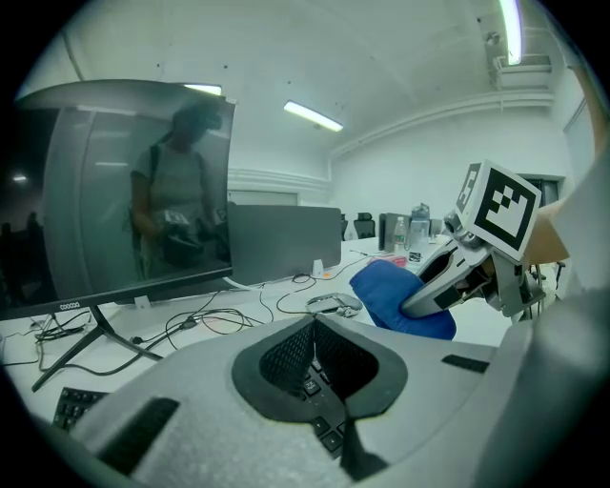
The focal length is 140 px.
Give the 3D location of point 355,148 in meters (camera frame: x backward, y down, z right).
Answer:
(-3.032, -2.312, 1.111)

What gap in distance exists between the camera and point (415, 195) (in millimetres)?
2239

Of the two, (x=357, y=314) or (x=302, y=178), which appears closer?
(x=357, y=314)

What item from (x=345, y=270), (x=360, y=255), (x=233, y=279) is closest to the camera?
(x=233, y=279)

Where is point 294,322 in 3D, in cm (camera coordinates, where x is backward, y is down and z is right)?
(-9.5, 5.7, -1.0)

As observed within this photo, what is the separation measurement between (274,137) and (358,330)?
389.1 cm

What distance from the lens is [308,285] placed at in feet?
1.459

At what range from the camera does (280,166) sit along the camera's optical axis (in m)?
3.127

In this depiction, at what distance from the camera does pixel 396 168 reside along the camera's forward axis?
2.407m

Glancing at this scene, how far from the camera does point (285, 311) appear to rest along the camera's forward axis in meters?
0.305

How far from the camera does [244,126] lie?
2514 millimetres

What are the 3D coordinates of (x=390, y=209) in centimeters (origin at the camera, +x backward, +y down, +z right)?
(-265.2, -69.4, 164.2)

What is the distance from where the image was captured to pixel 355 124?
268.1cm

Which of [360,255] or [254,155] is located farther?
[254,155]

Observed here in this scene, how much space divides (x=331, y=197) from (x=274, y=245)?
371.3 centimetres

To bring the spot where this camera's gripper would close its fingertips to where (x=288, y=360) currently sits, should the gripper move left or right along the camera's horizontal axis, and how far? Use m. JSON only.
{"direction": "left", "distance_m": 0.020}

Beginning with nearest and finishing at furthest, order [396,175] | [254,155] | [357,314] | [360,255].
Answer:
1. [357,314]
2. [360,255]
3. [396,175]
4. [254,155]

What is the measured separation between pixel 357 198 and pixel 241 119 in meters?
3.157

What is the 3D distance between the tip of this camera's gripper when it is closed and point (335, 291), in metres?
0.317

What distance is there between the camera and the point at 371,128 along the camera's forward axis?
2.612 metres

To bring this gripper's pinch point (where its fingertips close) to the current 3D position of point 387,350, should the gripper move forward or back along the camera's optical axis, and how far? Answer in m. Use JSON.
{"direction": "back", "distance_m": 0.056}

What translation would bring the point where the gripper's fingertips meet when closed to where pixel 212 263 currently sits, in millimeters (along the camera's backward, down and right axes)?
(-124, -16, -186)

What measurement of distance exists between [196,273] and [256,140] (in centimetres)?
358.9

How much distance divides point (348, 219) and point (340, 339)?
3615 millimetres

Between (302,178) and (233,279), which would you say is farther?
(302,178)

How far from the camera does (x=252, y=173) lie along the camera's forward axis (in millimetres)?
2822

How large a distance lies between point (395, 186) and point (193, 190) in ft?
10.406
